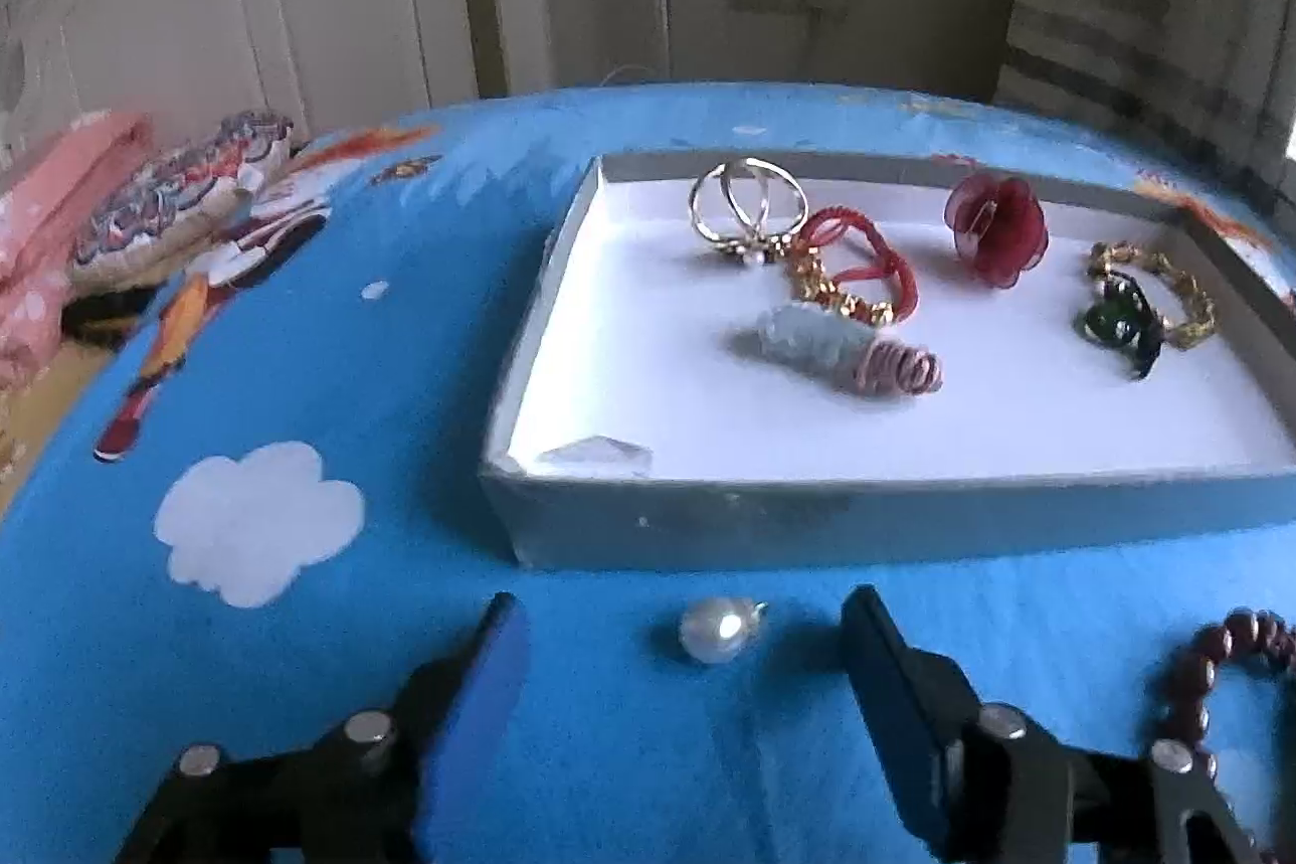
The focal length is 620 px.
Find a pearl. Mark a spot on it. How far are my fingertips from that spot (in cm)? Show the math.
Where the fingertips would meet: pixel (684, 615), depth ≈ 13.1 cm
Pearl: pixel (714, 632), depth ≈ 11.8 cm
Ahead = object depth - fingertip depth = 11.8 - 13.1 = -1.3 cm
Right of the fingertips ≈ 0.6 cm
Down from the fingertips ≈ 0.0 cm
Straight-line distance = √(ahead² + right² + down²) = √((-1.3)² + 0.6² + 0.0²) = 1.4 cm
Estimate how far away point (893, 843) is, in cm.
9.5
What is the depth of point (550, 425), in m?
0.15
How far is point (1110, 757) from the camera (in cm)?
6.6
